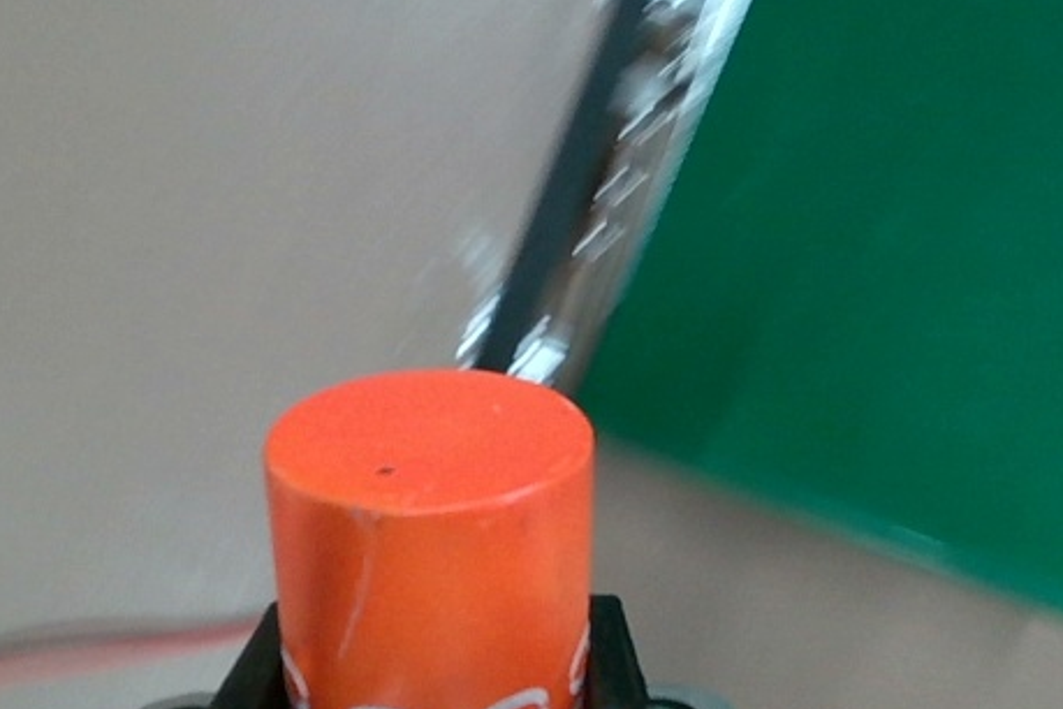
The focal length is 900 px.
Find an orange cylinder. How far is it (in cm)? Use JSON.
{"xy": [431, 492], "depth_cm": 10.9}
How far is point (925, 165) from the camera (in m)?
0.199
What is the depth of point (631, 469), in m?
0.279
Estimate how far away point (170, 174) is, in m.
0.271
